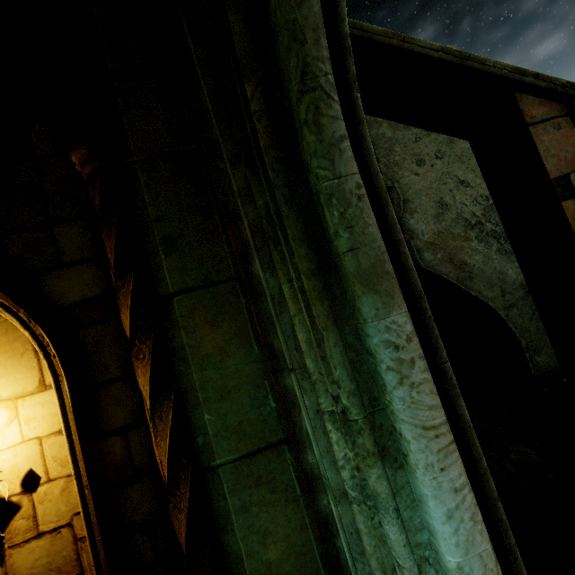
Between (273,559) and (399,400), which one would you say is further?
(273,559)

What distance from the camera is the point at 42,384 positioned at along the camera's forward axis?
9.57ft

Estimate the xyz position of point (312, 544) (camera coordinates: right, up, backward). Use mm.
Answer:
(193, -2007, -2242)

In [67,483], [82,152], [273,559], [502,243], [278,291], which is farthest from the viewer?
[502,243]

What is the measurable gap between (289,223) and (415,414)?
753mm

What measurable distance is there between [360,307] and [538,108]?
13.5 feet

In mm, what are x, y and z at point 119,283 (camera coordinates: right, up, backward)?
(-1490, 36, -2543)

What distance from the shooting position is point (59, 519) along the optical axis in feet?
9.10

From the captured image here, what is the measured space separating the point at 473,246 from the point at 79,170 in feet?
19.6

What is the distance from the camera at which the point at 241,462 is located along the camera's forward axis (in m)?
2.27

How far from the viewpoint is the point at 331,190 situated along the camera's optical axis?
0.97 meters

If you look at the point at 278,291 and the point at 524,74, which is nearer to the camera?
the point at 278,291

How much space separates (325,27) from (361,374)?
125 centimetres

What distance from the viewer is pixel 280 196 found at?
3.45ft

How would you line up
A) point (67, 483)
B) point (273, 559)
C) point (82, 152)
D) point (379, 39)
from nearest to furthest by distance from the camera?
point (273, 559) < point (82, 152) < point (67, 483) < point (379, 39)

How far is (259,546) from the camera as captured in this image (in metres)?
2.20

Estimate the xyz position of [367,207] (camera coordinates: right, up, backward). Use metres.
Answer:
(0.27, 0.27, -0.97)

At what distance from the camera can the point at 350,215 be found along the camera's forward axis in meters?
0.96

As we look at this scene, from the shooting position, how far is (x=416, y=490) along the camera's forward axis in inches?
37.1

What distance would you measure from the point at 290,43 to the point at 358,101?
31 centimetres

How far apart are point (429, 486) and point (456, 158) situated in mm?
6046

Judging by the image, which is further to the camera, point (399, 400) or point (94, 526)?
point (94, 526)

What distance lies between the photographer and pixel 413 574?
916mm
